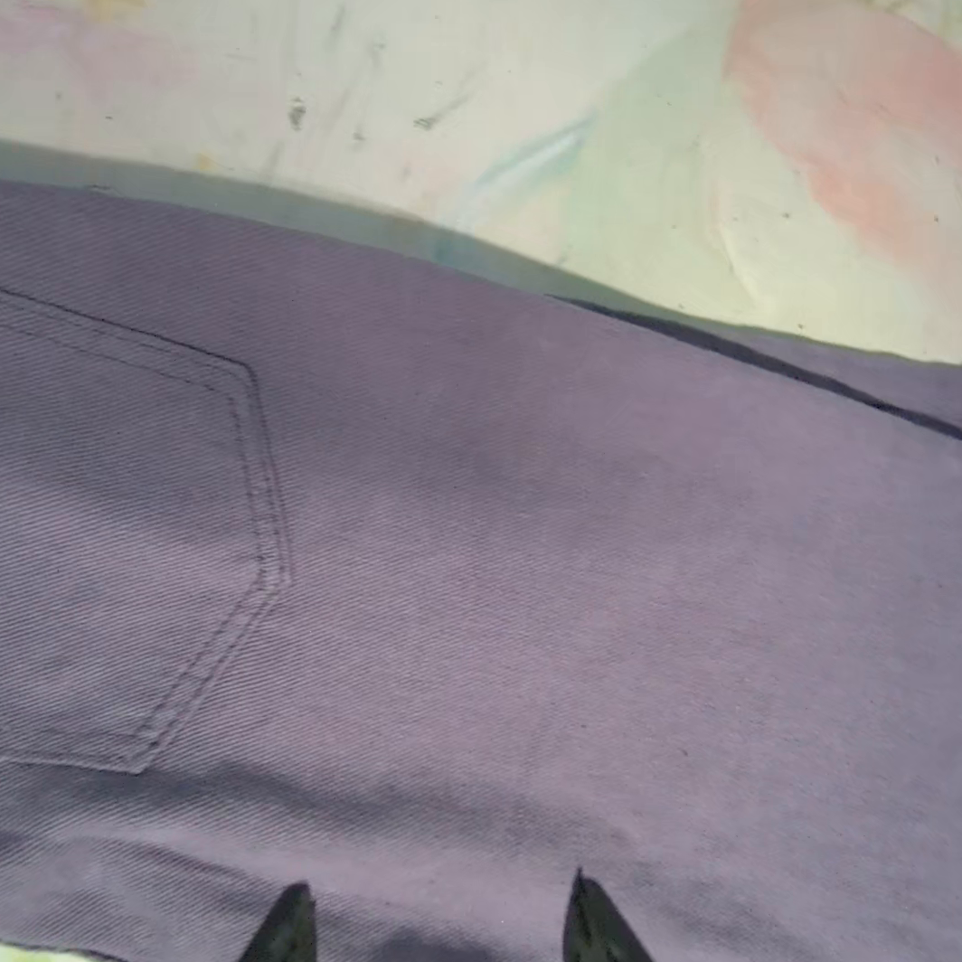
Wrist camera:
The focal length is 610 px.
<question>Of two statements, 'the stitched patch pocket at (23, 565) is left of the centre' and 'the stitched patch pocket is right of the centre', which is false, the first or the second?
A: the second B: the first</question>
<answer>A: the second</answer>
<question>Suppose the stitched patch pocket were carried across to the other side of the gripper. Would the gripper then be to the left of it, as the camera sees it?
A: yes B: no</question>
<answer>A: yes</answer>
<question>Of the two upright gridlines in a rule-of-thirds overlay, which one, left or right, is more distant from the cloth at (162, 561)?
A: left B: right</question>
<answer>B: right</answer>
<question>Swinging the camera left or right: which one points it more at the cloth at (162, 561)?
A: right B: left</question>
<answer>B: left</answer>
